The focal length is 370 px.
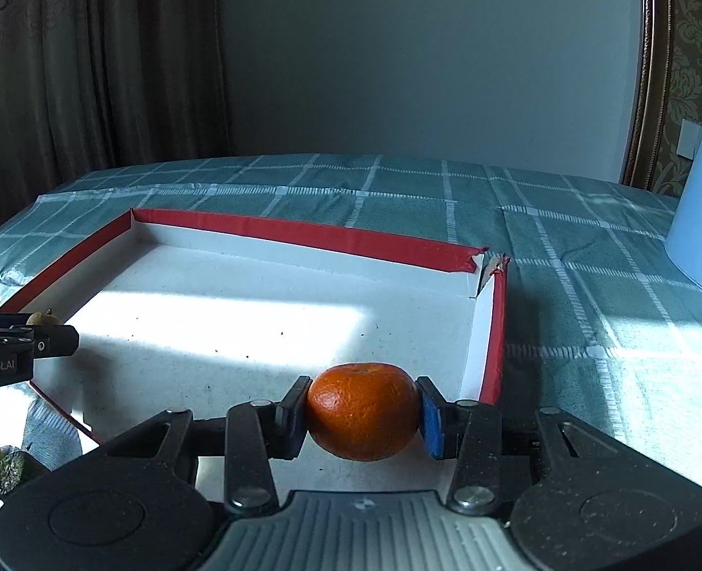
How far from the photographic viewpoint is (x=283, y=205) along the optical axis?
379 millimetres

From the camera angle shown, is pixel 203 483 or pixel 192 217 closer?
pixel 203 483

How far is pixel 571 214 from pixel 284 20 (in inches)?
39.86

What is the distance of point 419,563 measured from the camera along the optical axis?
42 millimetres

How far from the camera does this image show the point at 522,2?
0.66 m

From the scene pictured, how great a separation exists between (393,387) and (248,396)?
9.9 cm

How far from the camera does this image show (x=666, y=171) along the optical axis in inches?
24.38

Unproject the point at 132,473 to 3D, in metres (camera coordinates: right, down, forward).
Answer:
(-0.041, 0.035, 0.056)

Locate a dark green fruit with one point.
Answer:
(9, 472)

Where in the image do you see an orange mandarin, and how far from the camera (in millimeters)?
(362, 411), 108 millimeters

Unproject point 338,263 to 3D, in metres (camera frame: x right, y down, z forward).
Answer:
(-0.009, -0.015, 0.261)

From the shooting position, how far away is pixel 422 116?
0.94 metres

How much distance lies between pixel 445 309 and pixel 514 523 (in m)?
0.19

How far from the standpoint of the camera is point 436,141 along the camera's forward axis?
965 millimetres

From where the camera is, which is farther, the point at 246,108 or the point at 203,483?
the point at 246,108

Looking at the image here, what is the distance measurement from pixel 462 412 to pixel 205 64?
1.33 m

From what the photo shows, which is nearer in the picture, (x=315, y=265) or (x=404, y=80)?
(x=315, y=265)

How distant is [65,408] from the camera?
0.17 m

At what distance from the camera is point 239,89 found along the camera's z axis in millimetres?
1110
